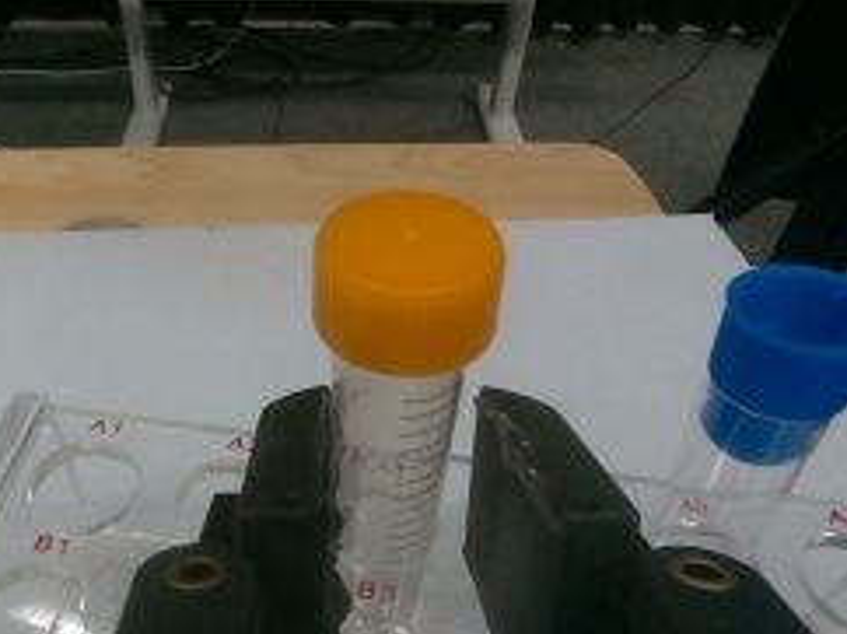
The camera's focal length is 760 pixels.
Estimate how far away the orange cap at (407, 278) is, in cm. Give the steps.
True size ≈ 1.7 cm
Opposite edges: (407, 194), (407, 373)
Apparent size = 373 - 194 = 179 px
Depth = focal length * true size / apparent size = 760 * 1.7 / 179 = 7.2 cm
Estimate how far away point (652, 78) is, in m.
1.824
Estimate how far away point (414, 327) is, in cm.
7.6
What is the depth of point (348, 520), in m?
0.091
